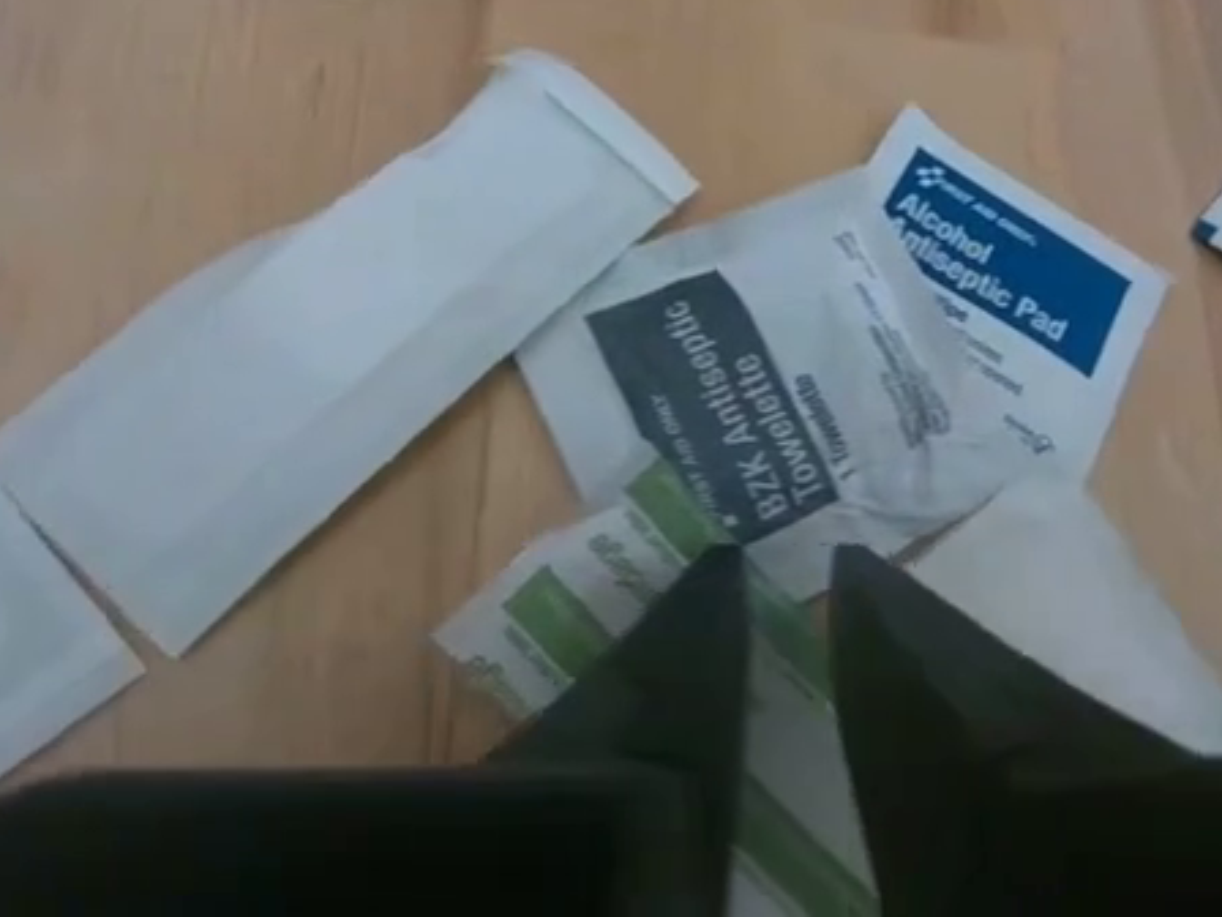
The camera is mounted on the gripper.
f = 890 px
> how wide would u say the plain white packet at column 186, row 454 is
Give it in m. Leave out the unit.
0.030
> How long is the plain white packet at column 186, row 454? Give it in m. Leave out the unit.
0.085
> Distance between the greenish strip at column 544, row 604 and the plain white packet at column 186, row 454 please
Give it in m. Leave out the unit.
0.043
